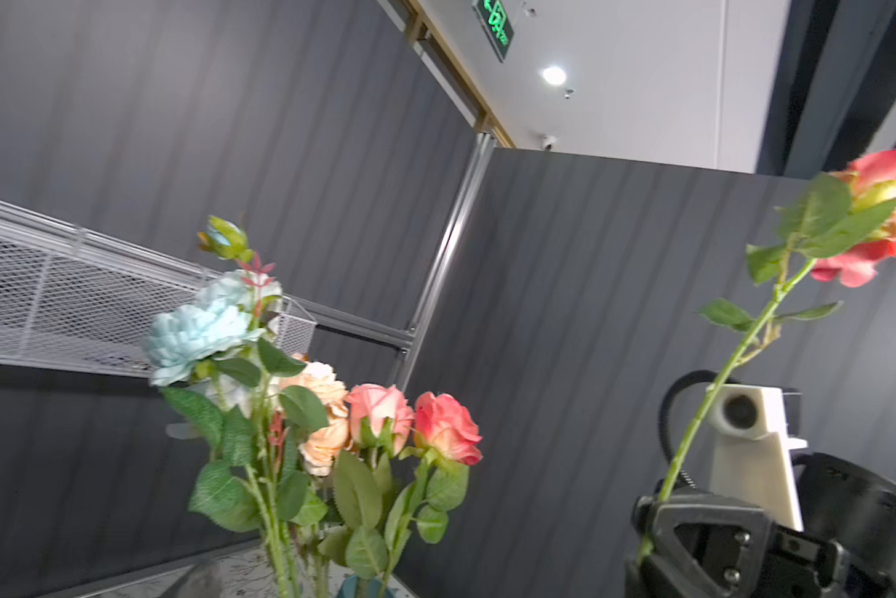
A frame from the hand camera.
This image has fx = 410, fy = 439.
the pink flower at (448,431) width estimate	2.4 inches
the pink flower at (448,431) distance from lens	15.7 inches
